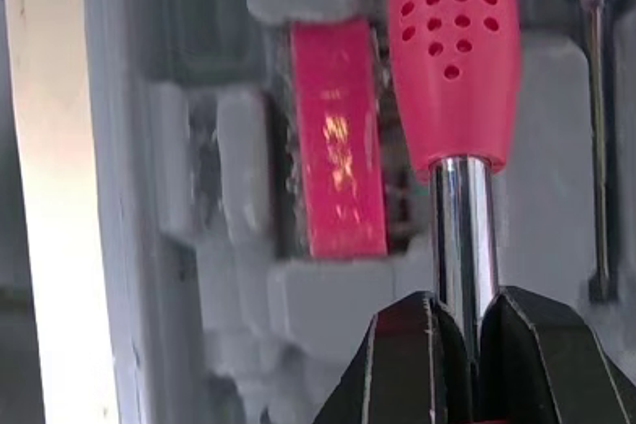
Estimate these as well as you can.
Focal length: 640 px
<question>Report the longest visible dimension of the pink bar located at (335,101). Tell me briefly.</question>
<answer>Looks like 45 mm.</answer>
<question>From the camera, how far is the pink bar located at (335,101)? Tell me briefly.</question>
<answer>The depth is 124 mm.</answer>
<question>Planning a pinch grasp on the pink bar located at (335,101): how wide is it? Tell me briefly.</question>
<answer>Probably around 15 mm.</answer>
